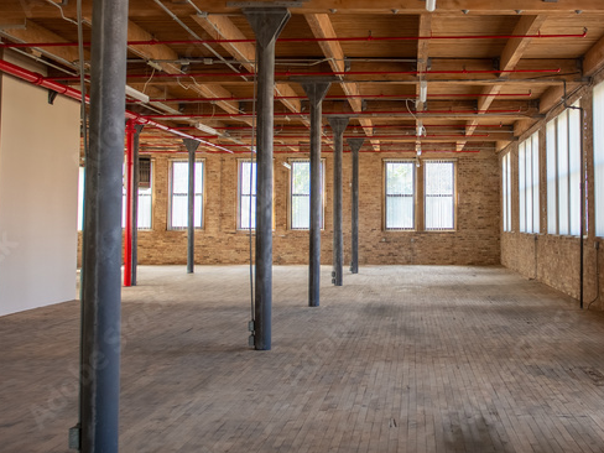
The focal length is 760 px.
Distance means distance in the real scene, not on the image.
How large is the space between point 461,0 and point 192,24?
402 cm

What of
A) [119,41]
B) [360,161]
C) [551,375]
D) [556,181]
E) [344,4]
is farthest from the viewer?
[360,161]

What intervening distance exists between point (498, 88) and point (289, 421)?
9.96 meters

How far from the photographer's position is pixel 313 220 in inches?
491

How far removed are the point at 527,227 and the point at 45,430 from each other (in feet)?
52.6

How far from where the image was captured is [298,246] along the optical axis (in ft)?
85.5

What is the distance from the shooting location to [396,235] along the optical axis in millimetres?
25450

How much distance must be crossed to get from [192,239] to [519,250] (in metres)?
9.25

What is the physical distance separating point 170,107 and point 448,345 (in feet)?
33.6

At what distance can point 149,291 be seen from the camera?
55.4 ft

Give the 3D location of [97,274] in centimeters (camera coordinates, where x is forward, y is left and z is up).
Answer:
(443, 110, -25)

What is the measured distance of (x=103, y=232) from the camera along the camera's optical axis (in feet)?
14.4

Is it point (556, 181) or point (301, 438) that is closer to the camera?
point (301, 438)

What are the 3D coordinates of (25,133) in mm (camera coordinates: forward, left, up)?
(13196, 4483, 1577)

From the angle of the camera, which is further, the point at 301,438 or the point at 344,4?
the point at 344,4

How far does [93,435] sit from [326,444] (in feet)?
4.75

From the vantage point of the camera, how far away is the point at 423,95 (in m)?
13.4

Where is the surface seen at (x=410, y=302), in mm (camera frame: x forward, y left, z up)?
(13651, -1966, -1361)

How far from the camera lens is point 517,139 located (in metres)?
20.5

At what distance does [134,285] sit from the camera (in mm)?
18337

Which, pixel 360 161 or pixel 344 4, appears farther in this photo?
pixel 360 161

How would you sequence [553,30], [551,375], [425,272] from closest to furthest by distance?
[551,375] < [553,30] < [425,272]

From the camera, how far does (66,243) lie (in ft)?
49.1
